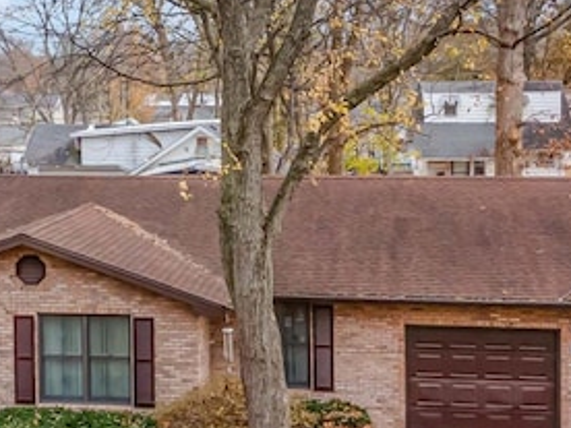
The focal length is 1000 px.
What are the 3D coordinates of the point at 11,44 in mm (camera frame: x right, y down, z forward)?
(-4891, -3025, 17517)

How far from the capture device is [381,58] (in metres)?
19.8

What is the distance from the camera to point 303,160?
12.6 m

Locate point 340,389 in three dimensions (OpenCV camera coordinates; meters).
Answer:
(0.93, 3.02, 17.07)

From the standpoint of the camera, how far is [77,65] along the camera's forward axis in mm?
15796

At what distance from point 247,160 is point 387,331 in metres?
5.45

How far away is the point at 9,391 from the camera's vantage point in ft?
51.6

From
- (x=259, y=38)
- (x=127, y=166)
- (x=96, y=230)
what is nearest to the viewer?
(x=259, y=38)

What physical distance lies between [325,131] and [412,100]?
8.87ft

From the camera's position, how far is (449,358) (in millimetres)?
17150

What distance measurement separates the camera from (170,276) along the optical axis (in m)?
15.8

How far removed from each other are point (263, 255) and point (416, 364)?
514 centimetres

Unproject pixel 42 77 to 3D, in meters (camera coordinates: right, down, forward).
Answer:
(-4.31, -2.42, 17.43)

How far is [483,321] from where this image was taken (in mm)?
16915

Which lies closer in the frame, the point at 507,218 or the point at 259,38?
the point at 259,38

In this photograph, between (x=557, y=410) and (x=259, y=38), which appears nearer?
(x=259, y=38)

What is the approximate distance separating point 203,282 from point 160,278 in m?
1.15

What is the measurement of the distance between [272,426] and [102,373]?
3.79 m

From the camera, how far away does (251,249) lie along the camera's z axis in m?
13.1

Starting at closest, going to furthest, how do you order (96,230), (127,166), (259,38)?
(259,38)
(96,230)
(127,166)

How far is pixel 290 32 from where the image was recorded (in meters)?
12.0

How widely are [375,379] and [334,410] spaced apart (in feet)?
3.65
